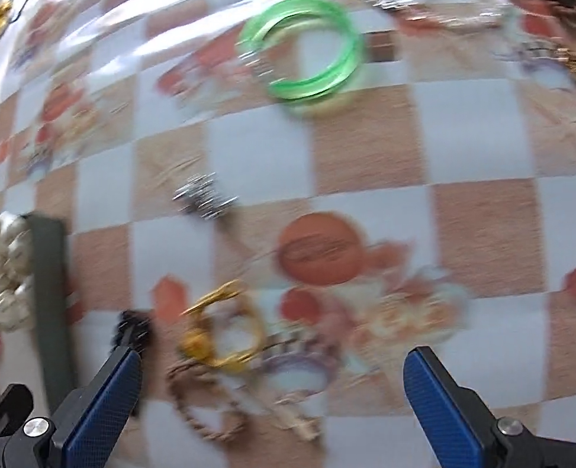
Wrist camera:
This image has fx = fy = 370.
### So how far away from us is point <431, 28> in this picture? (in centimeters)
19.6cm

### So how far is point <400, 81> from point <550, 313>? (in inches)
6.3in

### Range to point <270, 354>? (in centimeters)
20.5cm

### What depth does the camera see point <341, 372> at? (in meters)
0.192m

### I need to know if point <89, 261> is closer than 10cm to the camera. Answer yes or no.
No

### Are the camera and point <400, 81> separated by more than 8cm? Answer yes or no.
Yes

